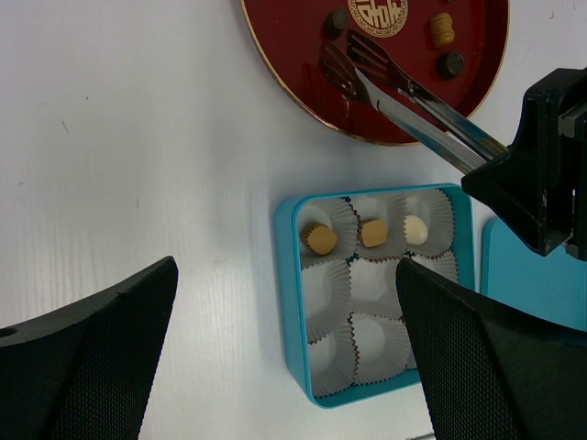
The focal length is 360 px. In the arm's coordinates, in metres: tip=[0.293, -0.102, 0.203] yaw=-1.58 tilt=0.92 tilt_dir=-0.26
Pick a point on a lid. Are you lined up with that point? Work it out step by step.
Lid: pixel (541, 286)
Spot straight below the gripper: (224, 243)
Gap right in the image ≈ 0.401 m
Gap up in the image ≈ -0.061 m
Image right, in the arm's axes = (cos(yaw), sin(yaw)) = (cos(-1.58), sin(-1.58)) = (-0.009, -1.000)
Image up, in the arm's axes = (-sin(yaw), cos(yaw)) = (1.000, -0.009)
Move = gap right × image right + gap up × image up = 0.401 × (-0.009, -1.000) + (-0.061) × (1.000, -0.009) = (-0.065, -0.400) m
Target = tip + move = (0.293, -0.102) + (-0.065, -0.400) = (0.228, -0.502) m
Length of the move = √((-0.065)² + (-0.400)²) = 0.405 m
Lined up (within 0.02 m)? 0.405 ≥ 0.02, so no
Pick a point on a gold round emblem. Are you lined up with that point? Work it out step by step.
Gold round emblem: pixel (382, 18)
Spot straight below the gripper: (224, 243)
Gap right in the image ≈ 0.157 m
Gap up in the image ≈ 0.227 m
Image right, in the arm's axes = (cos(yaw), sin(yaw)) = (cos(-1.58), sin(-1.58)) = (-0.009, -1.000)
Image up, in the arm's axes = (-sin(yaw), cos(yaw)) = (1.000, -0.009)
Move = gap right × image right + gap up × image up = 0.157 × (-0.009, -1.000) + 0.227 × (1.000, -0.009) = (0.226, -0.159) m
Target = tip + move = (0.293, -0.102) + (0.226, -0.159) = (0.519, -0.261) m
Length of the move = √(0.226² + (-0.159)²) = 0.276 m
Lined up (within 0.02 m)? 0.276 ≥ 0.02, so no
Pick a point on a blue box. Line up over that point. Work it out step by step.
Blue box: pixel (286, 231)
Spot straight below the gripper: (224, 243)
Gap right in the image ≈ 0.047 m
Gap up in the image ≈ 0.011 m
Image right, in the arm's axes = (cos(yaw), sin(yaw)) = (cos(-1.58), sin(-1.58)) = (-0.009, -1.000)
Image up, in the arm's axes = (-sin(yaw), cos(yaw)) = (1.000, -0.009)
Move = gap right × image right + gap up × image up = 0.047 × (-0.009, -1.000) + 0.011 × (1.000, -0.009) = (0.011, -0.047) m
Target = tip + move = (0.293, -0.102) + (0.011, -0.047) = (0.304, -0.149) m
Length of the move = √(0.011² + (-0.047)²) = 0.048 m
Lined up to begin with (within 0.02 m)? 0.048 ≥ 0.02, so no
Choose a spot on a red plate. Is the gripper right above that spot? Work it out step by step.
Red plate: pixel (286, 27)
Spot straight below the gripper: (224, 243)
Gap right in the image ≈ 0.054 m
Gap up in the image ≈ 0.200 m
Image right, in the arm's axes = (cos(yaw), sin(yaw)) = (cos(-1.58), sin(-1.58)) = (-0.009, -1.000)
Image up, in the arm's axes = (-sin(yaw), cos(yaw)) = (1.000, -0.009)
Move = gap right × image right + gap up × image up = 0.054 × (-0.009, -1.000) + 0.200 × (1.000, -0.009) = (0.200, -0.056) m
Target = tip + move = (0.293, -0.102) + (0.200, -0.056) = (0.493, -0.158) m
Length of the move = √(0.200² + (-0.056)²) = 0.208 m
Lined up (within 0.02 m)? 0.208 ≥ 0.02, so no
